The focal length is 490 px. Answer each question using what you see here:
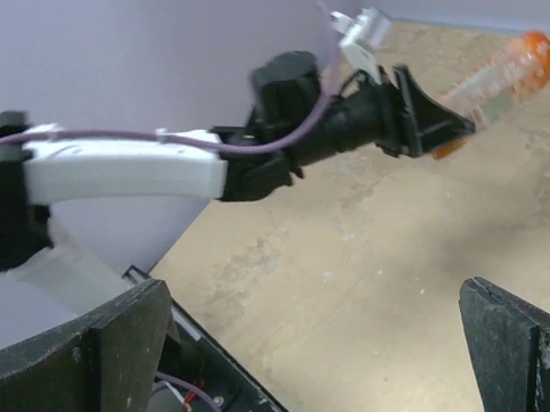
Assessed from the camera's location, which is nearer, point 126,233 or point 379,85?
point 379,85

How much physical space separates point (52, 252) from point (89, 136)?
12.2 cm

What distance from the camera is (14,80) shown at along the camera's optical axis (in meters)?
0.755

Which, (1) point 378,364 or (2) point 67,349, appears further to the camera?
(1) point 378,364

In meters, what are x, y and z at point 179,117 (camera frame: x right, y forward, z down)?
(-0.172, 0.930, -0.160)

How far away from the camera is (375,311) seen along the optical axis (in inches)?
25.74

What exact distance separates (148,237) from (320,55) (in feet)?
1.729

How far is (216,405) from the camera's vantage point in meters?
0.680

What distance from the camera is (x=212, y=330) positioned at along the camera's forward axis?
78.4 cm

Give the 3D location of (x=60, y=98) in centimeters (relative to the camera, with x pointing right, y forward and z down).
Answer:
(-32.9, 80.0, -16.5)

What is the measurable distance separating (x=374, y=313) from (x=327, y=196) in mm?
240

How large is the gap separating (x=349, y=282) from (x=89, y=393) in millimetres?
624

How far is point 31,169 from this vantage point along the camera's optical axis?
0.441 m

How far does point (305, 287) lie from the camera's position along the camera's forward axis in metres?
0.739

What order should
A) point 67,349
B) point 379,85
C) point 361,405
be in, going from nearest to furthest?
point 67,349, point 379,85, point 361,405

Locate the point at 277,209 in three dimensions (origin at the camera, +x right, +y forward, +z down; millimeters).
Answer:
(6, 867, 8)

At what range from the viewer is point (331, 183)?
2.738ft

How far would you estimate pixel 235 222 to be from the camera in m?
0.906

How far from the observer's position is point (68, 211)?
0.864 m

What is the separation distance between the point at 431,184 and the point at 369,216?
0.104 metres

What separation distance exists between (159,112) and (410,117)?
0.527 m

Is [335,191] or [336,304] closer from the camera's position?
[336,304]

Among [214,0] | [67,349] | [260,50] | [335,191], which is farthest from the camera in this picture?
[260,50]
